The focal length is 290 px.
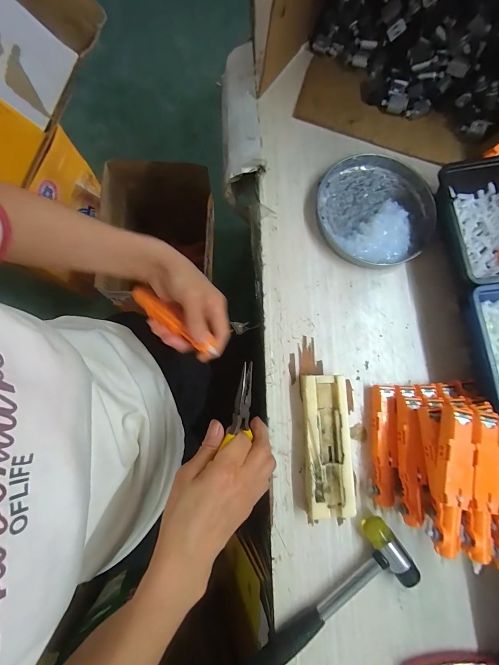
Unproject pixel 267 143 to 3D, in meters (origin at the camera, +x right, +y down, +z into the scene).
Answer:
(0.022, -0.241, 0.377)

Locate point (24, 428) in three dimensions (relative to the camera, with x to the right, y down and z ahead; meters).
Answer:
(-0.140, 0.060, 0.184)

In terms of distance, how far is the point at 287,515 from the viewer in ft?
1.006

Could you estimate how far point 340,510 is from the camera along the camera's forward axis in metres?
0.292

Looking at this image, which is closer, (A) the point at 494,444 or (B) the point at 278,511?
(A) the point at 494,444

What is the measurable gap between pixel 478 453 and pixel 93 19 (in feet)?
2.995

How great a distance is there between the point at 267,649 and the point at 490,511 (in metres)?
0.238

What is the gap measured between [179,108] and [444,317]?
1240 mm

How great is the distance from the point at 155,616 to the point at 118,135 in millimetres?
1415

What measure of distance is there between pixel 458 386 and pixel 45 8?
924 millimetres

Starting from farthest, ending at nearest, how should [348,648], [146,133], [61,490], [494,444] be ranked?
[146,133], [348,648], [494,444], [61,490]

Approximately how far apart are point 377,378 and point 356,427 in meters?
0.060

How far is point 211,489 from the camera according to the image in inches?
9.23

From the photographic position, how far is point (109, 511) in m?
0.301

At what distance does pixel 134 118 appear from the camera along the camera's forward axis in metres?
1.127

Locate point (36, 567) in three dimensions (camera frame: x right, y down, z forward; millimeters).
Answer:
(-138, 152, 191)

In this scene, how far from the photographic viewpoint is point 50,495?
0.201 meters

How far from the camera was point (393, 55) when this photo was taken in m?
0.388

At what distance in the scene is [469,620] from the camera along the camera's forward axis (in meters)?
0.300

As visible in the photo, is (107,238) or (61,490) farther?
(107,238)

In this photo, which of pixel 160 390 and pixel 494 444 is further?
pixel 160 390

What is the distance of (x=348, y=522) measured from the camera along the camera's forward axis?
0.309m

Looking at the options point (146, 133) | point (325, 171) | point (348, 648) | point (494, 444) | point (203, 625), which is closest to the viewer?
point (494, 444)
